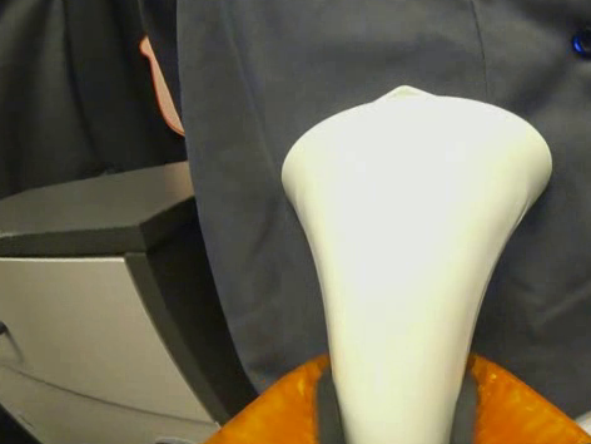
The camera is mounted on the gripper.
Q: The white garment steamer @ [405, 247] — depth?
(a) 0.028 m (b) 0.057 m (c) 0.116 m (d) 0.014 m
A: c
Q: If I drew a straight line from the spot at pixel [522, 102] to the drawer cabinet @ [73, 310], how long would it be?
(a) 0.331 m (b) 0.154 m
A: a
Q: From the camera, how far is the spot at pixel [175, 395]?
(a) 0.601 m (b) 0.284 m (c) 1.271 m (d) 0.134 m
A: b
